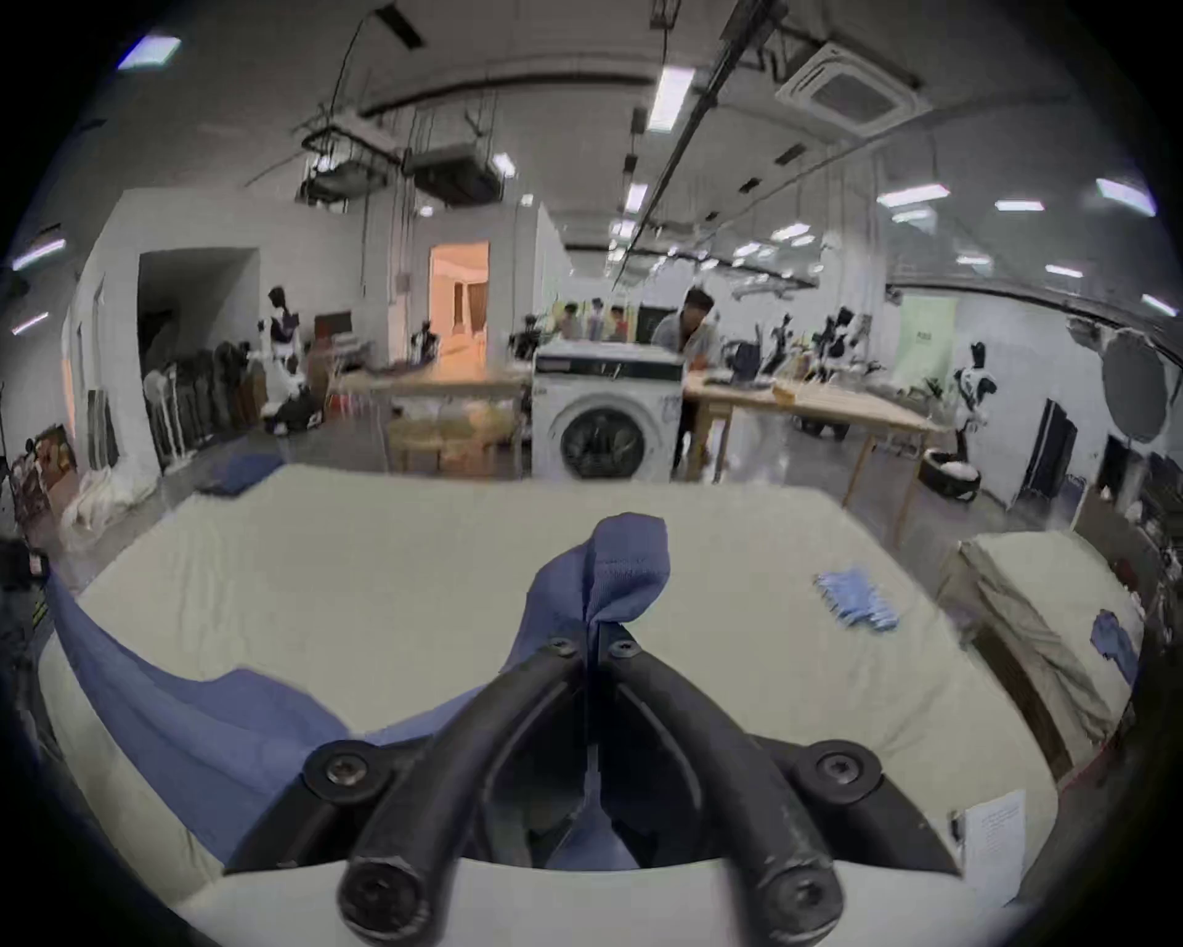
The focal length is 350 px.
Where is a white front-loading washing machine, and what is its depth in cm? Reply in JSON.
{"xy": [605, 399], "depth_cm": 132.1}
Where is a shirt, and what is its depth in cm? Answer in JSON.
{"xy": [704, 343], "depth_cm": 217.0}
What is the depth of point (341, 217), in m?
3.725
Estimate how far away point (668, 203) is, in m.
6.399
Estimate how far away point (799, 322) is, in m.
5.729
